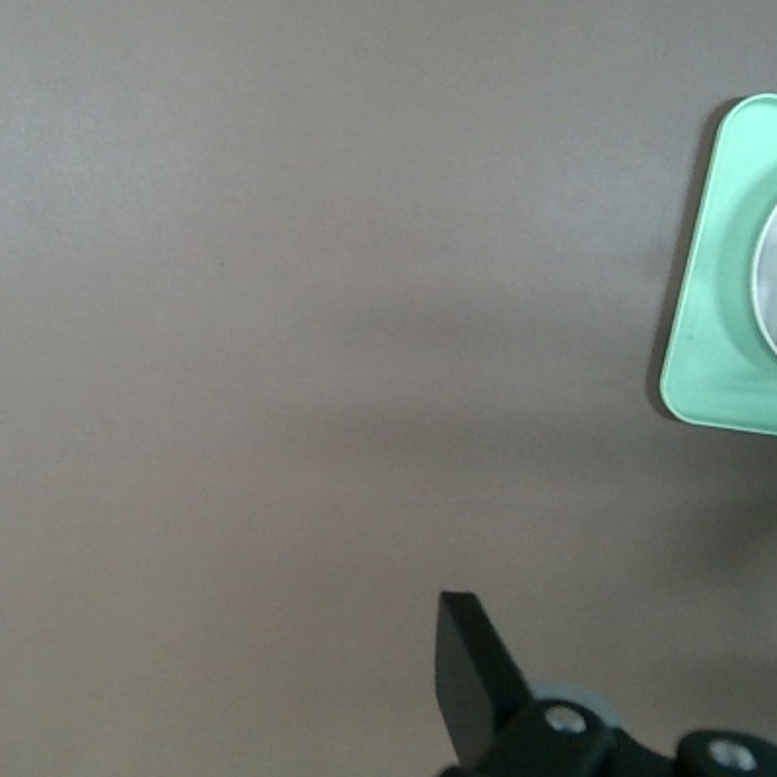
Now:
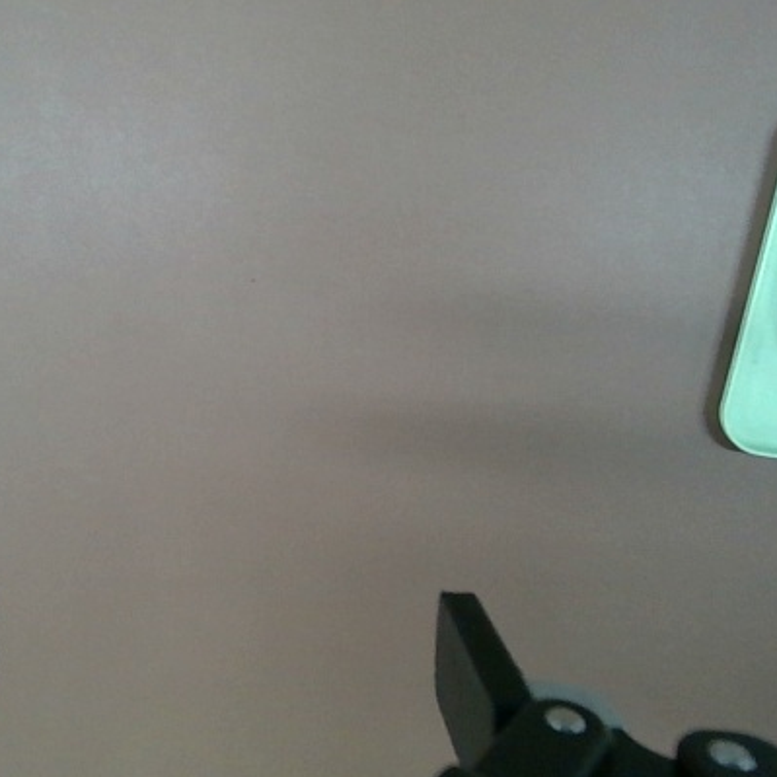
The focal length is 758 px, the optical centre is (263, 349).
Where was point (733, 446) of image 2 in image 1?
[674, 418]
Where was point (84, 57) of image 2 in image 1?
[53, 45]
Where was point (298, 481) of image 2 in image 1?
[267, 459]
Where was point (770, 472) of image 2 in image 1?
[706, 440]
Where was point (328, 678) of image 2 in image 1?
[298, 650]
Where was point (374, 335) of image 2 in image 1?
[339, 316]
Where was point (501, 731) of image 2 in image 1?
on the gripper
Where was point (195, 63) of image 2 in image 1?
[163, 52]
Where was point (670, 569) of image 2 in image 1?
[618, 534]
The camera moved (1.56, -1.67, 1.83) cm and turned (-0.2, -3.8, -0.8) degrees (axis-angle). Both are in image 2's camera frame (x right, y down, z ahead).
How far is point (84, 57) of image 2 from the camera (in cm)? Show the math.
Same point in image 1: (53, 45)
Lens distortion: small
Without the rotation = (53, 45) rotated by (0.2, 3.8, 0.8) degrees = (110, 44)
Shift in x = 110 − 84 = 26 px
Pixels from centre = 110 − 263 = -153 px
Depth = (focal length × move right − pixels from centre × move ahead) ÷ shift = (758 × 1.56 − (-153) × 1.83) ÷ 26 = (1182.48 − (-279.99)) ÷ 26 = 1462.47 ÷ 26 = 56.2 cm
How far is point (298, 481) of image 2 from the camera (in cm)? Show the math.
Same point in image 1: (267, 459)
Lens distortion: small
Without the rotation = (267, 459) rotated by (0.2, 3.8, 0.8) degrees = (316, 457)
Shift in y = 457 − 481 = -24 px
Pixels from centre = 457 − 349 = 108 px
Depth = (focal length × move down − pixels from centre × move ahead) ÷ shift = (758 × (-1.67) − 108 × 1.83) ÷ (-24) = (-1265.86 − 197.64) ÷ (-24) = -1463.5 ÷ (-24) = 61.0 cm
